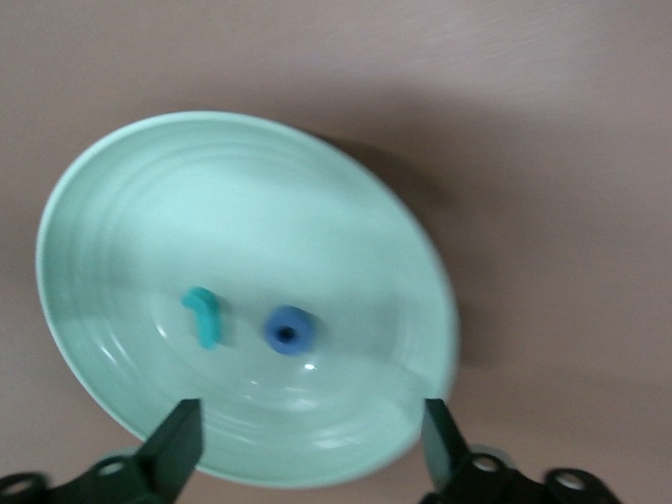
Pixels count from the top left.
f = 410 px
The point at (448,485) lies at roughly 10 centimeters from the camera.
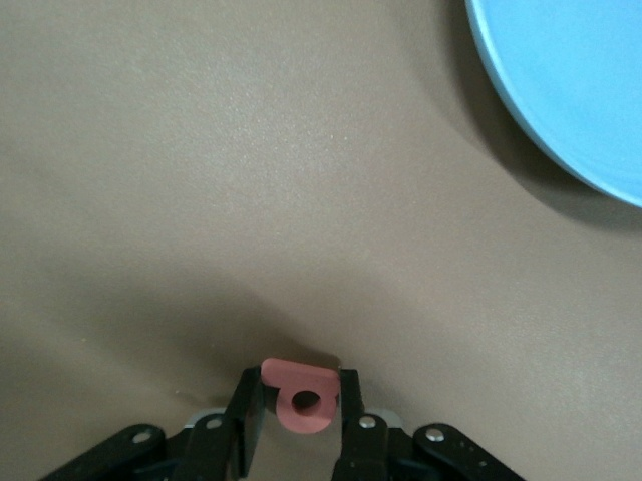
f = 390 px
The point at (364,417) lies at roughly 12 centimeters from the camera.
